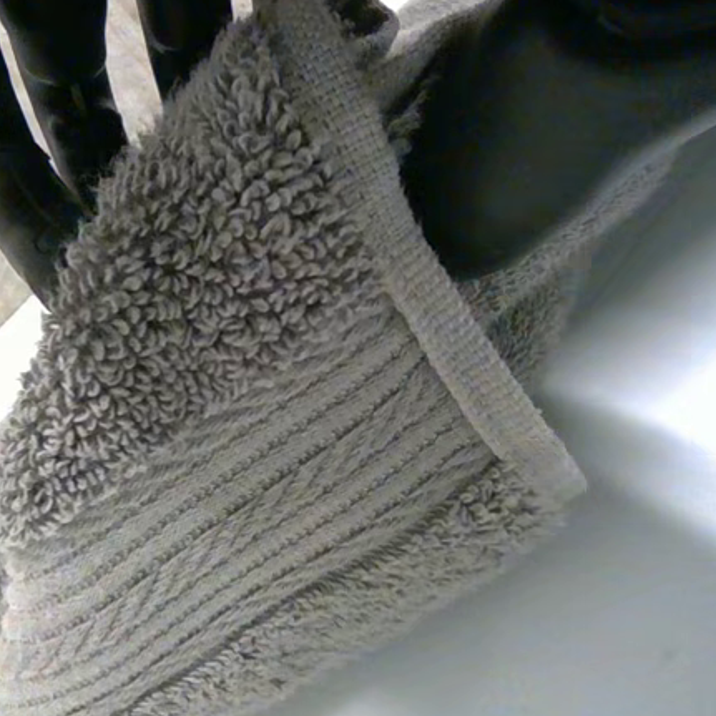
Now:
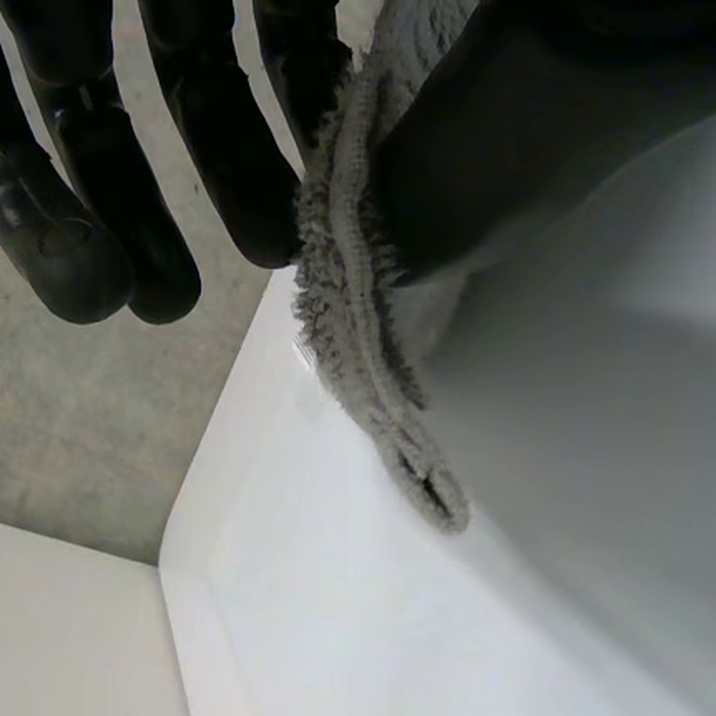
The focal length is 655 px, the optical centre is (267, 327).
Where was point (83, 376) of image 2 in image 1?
out of view
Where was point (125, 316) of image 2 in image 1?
out of view
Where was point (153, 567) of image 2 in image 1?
out of view
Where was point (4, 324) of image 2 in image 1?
out of view
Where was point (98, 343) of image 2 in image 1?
out of view
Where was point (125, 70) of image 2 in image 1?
out of view
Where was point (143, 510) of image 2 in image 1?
out of view
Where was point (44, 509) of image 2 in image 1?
out of view
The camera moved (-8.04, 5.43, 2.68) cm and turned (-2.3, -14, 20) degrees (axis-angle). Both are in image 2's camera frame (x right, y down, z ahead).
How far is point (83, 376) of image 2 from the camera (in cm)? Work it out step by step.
In image 1: out of view, so can't triangulate
Depth ≈ 61.2 cm
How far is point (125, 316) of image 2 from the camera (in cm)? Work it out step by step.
In image 1: out of view, so can't triangulate
Depth ≈ 61.4 cm
